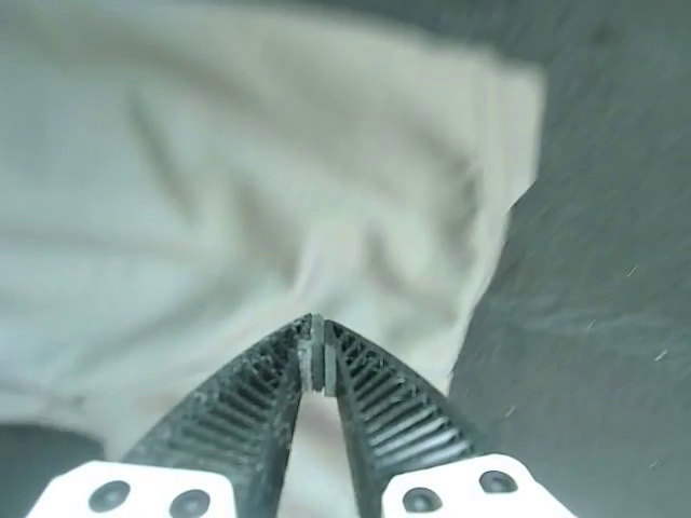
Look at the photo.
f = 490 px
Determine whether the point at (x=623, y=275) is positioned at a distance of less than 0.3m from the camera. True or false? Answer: true
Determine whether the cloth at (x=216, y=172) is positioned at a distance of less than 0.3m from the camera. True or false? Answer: true
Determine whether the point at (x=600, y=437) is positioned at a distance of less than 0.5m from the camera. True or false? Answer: true
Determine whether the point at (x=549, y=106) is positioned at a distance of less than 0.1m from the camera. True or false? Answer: false
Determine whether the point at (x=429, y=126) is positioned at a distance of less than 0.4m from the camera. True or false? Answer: true
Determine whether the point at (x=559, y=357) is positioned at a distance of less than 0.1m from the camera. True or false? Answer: false
